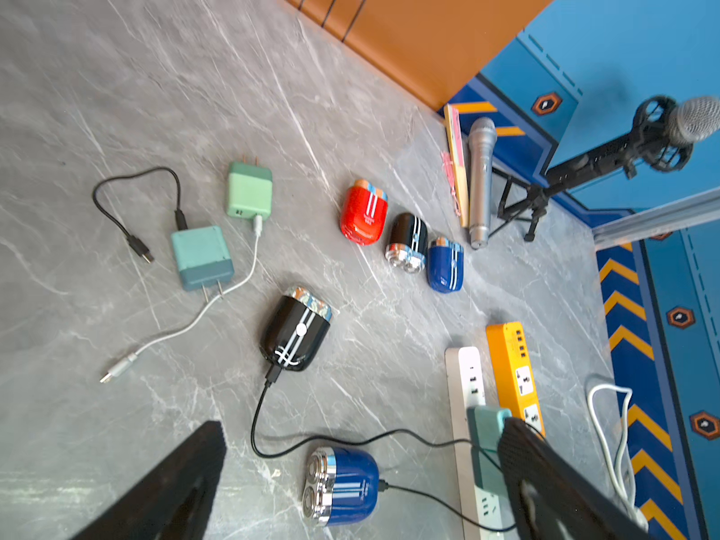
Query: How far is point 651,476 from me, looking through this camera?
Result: 24.2 inches.
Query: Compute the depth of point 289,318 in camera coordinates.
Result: 11.0 inches.
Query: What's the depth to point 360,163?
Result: 16.2 inches.
